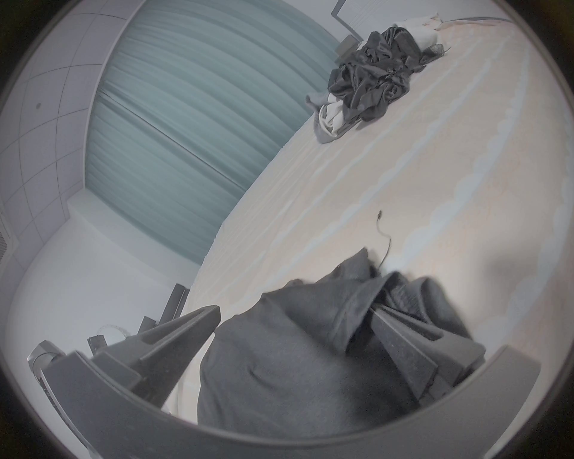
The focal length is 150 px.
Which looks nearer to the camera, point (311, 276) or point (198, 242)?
point (311, 276)

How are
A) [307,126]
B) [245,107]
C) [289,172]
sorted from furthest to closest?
1. [245,107]
2. [307,126]
3. [289,172]

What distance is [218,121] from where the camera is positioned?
3.915ft

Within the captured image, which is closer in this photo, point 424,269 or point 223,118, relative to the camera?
point 424,269

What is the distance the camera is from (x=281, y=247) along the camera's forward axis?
24.8 centimetres

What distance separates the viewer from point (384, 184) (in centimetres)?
14.1

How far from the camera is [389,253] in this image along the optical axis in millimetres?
105

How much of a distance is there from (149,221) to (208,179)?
4.211ft

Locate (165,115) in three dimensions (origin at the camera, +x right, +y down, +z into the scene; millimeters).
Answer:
(-1204, -1145, 1066)

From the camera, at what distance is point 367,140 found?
0.684ft

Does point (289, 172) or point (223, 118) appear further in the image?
point (223, 118)

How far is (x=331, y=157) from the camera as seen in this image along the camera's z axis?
28.2 centimetres

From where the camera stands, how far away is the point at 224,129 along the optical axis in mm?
1244

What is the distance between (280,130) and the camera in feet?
4.20

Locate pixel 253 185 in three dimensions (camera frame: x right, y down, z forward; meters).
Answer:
(-0.255, -0.347, 1.172)

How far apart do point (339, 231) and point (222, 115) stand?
5.208 ft

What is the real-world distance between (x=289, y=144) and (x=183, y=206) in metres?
1.58

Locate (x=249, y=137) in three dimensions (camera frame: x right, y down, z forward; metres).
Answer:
(-0.350, -0.876, 1.305)

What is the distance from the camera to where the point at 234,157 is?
4.653 feet

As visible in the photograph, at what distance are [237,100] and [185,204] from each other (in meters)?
1.33

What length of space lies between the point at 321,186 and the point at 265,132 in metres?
1.35

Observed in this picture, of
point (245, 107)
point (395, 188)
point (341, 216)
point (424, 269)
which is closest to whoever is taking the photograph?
point (424, 269)

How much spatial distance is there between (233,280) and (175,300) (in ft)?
7.47
